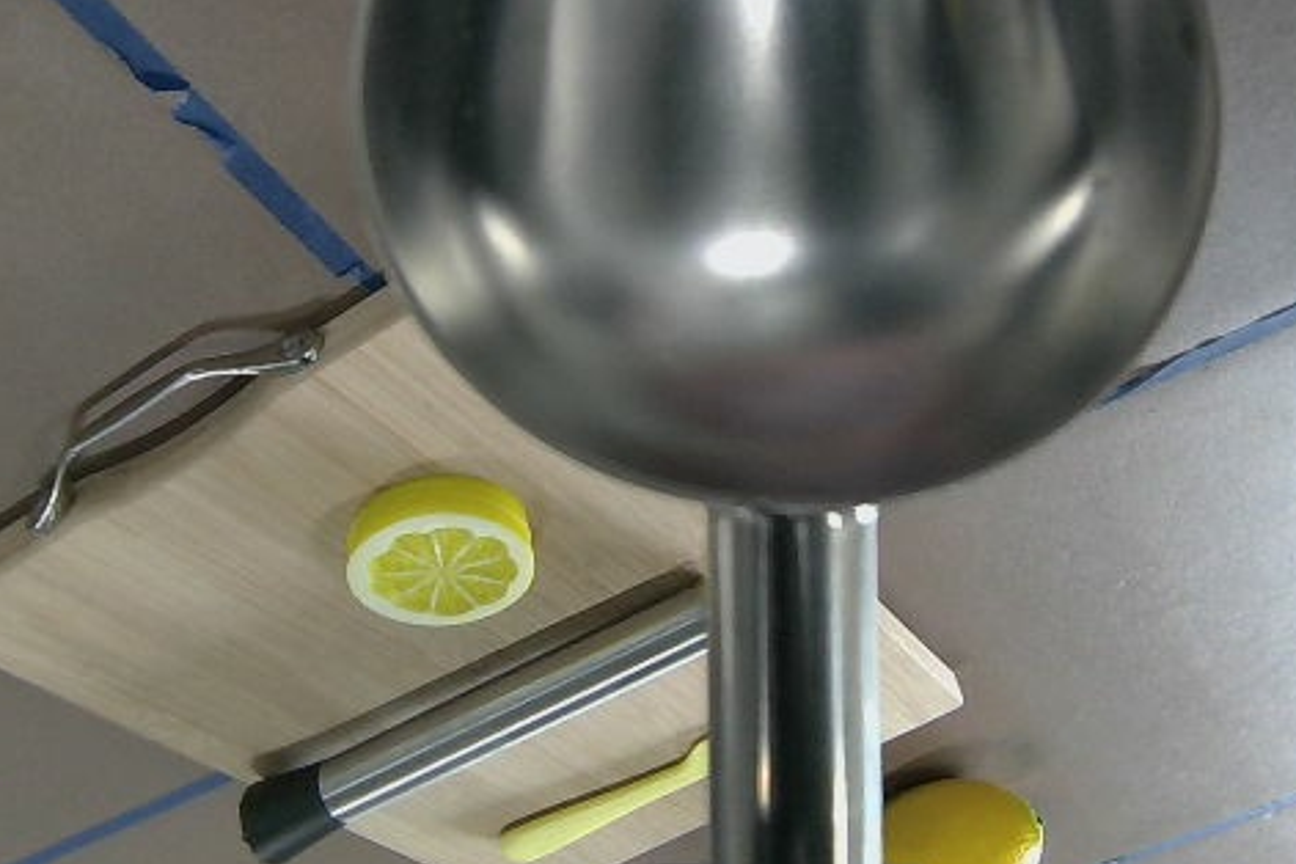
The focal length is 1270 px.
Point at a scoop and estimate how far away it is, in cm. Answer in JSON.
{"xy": [791, 72], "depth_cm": 9.1}
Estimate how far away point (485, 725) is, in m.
0.469
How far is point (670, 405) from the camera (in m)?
0.100
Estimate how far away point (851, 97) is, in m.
0.092
